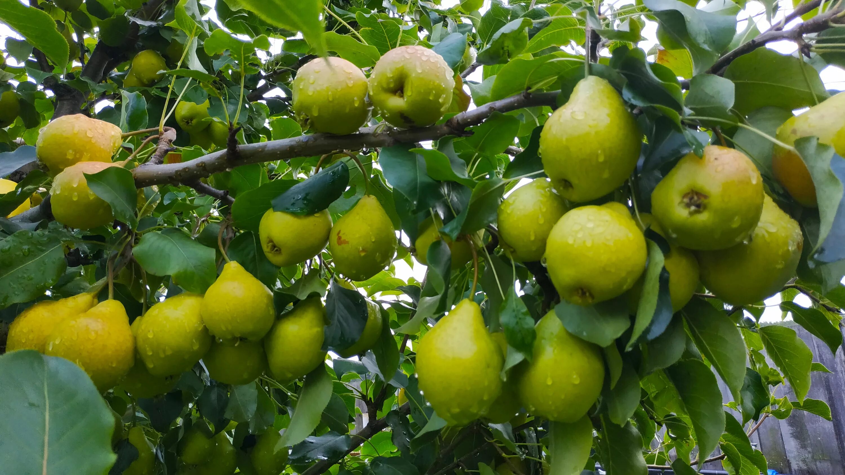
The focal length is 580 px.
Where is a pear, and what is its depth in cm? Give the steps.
Location: (459, 364)
Opposite edges: (459, 302), (459, 423)
Apparent size = 423 - 302 = 121 px
True size ≈ 8.6 cm
Depth = focal length × true size / apparent size = 580 × 8.6 / 121 = 41.2 cm
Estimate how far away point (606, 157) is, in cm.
39.1
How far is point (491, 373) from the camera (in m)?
0.414
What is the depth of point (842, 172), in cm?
35.7
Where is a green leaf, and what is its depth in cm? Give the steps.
Location: (177, 259)
Opposite edges: (139, 242), (216, 277)
Apparent size = √((216 - 139)² + (277 - 242)²) = 85 px
True size ≈ 7.5 cm
Depth = focal length × true size / apparent size = 580 × 7.5 / 85 = 51.2 cm
